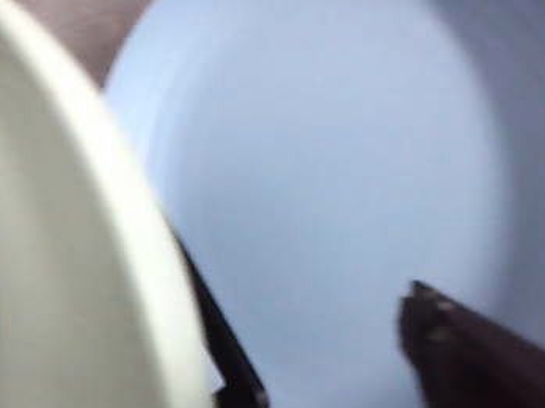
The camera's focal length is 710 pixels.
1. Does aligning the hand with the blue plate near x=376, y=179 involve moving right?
Yes.
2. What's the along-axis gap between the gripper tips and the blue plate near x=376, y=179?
11 centimeters more.
